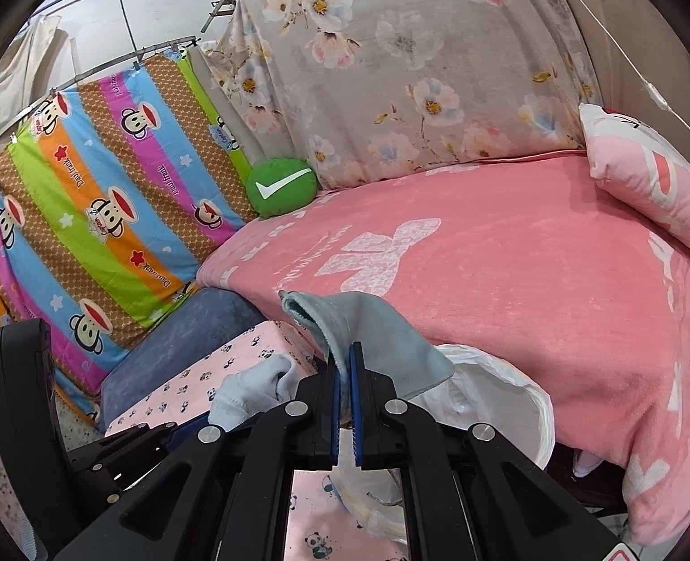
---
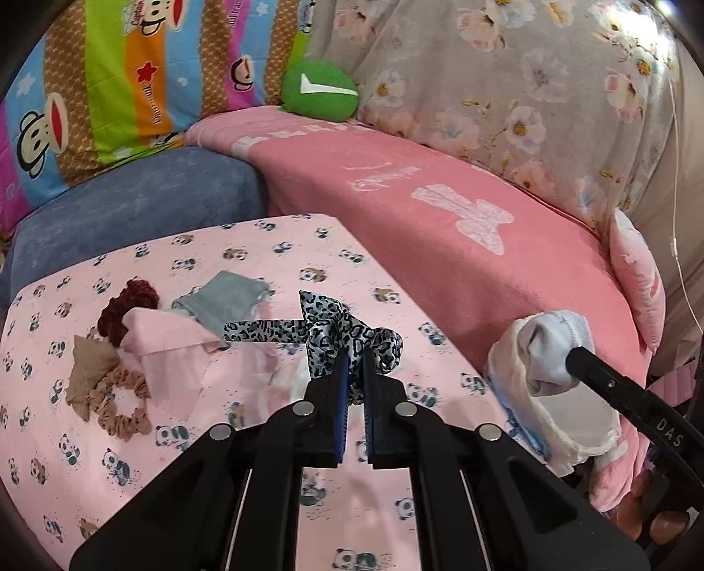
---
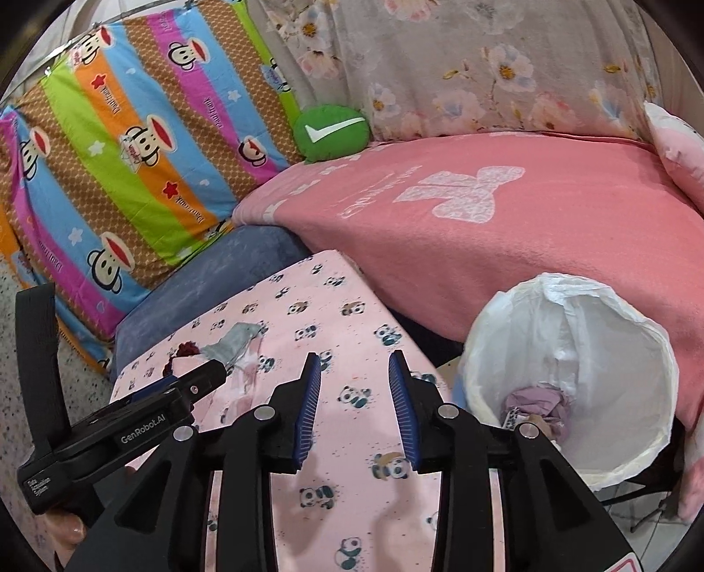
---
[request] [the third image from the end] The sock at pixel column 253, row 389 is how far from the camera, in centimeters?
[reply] 14.7
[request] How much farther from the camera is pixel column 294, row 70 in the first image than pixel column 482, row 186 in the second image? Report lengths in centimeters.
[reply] 14.8
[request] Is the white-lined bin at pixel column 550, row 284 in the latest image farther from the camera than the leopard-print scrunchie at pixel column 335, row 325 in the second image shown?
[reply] yes
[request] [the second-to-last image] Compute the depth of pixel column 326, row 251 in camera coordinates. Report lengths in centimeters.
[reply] 39.6
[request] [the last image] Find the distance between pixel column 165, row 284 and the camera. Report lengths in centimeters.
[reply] 85.6
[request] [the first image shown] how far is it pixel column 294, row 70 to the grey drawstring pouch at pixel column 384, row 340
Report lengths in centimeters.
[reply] 114.6
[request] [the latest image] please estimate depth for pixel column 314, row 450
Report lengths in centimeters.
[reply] 23.8
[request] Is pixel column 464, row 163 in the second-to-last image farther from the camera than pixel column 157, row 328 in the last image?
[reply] yes
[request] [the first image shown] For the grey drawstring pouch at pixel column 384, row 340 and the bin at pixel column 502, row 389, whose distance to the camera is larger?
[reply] bin
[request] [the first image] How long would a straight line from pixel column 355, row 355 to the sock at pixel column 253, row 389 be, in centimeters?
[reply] 7.7
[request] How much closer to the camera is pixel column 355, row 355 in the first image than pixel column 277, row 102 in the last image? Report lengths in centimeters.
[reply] 86.9
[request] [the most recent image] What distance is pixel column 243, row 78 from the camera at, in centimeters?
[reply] 80.9
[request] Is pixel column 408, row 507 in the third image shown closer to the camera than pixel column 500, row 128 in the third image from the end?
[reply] yes
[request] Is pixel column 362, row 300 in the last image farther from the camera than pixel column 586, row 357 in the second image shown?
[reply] yes
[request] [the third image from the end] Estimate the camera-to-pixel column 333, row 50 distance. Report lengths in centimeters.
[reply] 72.7
